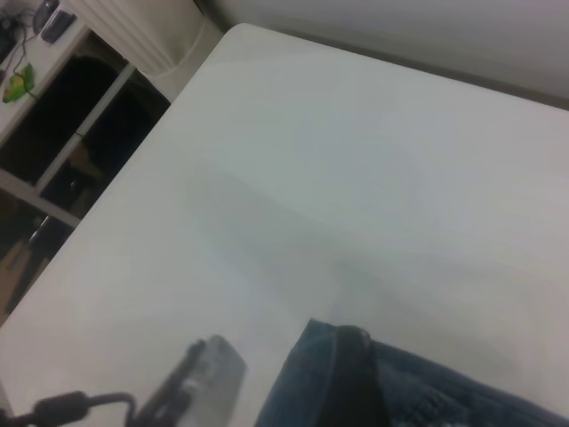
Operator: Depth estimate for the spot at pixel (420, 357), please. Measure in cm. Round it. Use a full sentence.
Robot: The distance from the camera to the spot at pixel (420, 357) comes out to 42 centimetres.
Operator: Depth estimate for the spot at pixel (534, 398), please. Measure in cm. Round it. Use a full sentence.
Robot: The distance from the camera to the spot at pixel (534, 398) comes out to 36 centimetres.
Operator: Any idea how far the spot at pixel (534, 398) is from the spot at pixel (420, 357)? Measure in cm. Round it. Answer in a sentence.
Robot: Taking depth into account, the spot at pixel (534, 398) and the spot at pixel (420, 357) are 8 centimetres apart.
